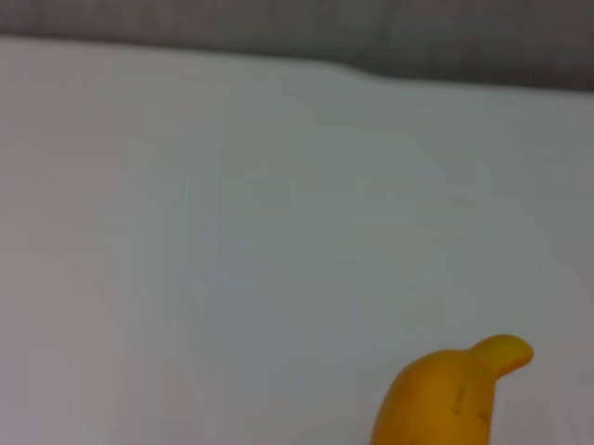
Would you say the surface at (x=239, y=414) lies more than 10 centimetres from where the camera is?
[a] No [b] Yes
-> b
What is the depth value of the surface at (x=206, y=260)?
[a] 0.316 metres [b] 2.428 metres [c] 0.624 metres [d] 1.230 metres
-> a
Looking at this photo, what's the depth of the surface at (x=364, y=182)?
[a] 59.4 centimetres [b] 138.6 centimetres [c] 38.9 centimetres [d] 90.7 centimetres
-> c
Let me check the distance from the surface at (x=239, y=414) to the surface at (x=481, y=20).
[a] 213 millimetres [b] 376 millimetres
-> b
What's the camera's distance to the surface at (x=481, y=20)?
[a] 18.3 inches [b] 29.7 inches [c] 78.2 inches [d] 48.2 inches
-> a
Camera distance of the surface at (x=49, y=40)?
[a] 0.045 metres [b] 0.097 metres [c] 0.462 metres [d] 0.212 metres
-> c
